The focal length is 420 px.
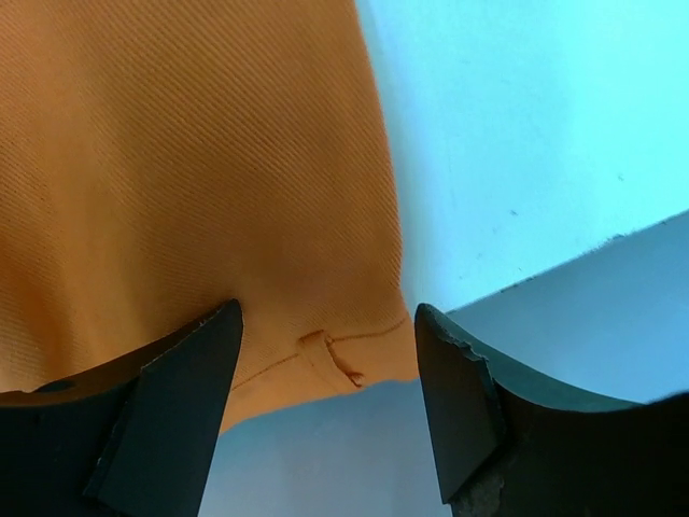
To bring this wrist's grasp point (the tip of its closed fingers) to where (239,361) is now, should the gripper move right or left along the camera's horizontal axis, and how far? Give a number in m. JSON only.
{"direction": "left", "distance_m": 0.035}

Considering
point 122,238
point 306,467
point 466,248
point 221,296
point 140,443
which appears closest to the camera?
point 140,443

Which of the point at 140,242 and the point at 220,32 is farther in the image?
the point at 140,242

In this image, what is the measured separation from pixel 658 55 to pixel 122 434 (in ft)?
0.62

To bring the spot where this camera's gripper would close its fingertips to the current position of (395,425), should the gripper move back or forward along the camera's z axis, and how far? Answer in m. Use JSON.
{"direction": "forward", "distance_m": 0.060}

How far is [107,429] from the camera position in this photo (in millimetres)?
65

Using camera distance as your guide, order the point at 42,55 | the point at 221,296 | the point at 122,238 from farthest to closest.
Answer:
the point at 221,296, the point at 122,238, the point at 42,55

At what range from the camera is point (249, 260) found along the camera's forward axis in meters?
0.14

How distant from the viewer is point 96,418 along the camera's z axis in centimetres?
6.3

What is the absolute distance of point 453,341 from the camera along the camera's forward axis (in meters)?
0.11

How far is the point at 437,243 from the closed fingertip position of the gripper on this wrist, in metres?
0.05

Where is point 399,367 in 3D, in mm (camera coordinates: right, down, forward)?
(23, 44, 179)

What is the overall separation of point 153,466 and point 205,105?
8.5cm

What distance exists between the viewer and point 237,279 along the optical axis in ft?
0.47

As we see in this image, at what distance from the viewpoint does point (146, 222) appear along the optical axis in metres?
0.12

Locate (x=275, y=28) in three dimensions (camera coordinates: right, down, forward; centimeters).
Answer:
(-1.7, -5.9, 10.4)

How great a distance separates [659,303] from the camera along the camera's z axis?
0.21 meters

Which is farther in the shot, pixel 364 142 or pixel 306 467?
pixel 306 467

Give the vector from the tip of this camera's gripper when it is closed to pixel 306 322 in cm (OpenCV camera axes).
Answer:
(-0.8, 0.5, 1.1)

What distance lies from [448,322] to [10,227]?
0.13 m

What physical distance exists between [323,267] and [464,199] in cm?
6.0

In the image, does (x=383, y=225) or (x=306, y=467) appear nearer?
(x=383, y=225)

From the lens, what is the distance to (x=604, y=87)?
144 mm

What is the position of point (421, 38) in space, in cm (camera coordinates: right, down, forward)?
(2.2, -6.5, 12.0)

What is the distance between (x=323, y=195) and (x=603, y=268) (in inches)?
6.67

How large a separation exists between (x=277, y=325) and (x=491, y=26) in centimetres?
12.1

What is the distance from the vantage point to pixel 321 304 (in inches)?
6.11
